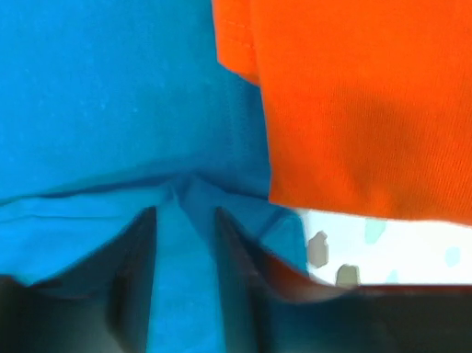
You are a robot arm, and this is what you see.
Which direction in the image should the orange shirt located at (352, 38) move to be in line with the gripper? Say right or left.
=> left
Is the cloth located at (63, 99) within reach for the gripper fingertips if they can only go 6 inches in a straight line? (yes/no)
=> yes
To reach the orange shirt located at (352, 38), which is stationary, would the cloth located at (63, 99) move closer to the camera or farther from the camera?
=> closer
